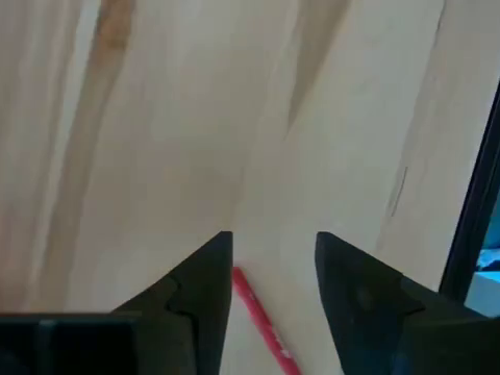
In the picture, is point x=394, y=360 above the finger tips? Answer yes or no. no
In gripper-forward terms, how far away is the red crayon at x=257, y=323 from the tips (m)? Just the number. 0.061
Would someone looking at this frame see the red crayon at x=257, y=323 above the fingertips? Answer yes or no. no
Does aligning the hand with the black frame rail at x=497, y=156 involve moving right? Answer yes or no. yes
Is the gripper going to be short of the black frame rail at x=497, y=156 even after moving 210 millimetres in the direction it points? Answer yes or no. no
